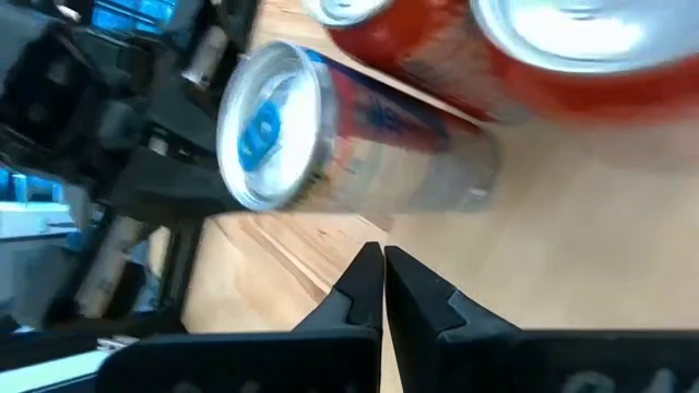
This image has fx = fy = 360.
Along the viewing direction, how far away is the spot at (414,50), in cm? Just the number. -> 10.7
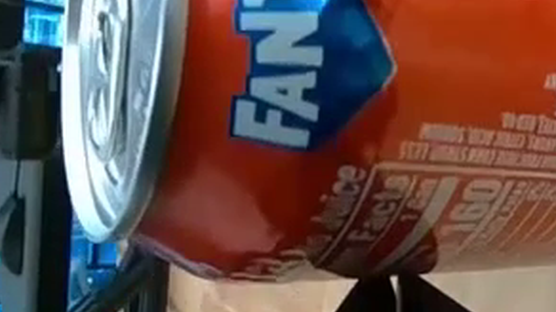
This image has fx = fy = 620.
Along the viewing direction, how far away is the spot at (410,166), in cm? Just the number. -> 8.1
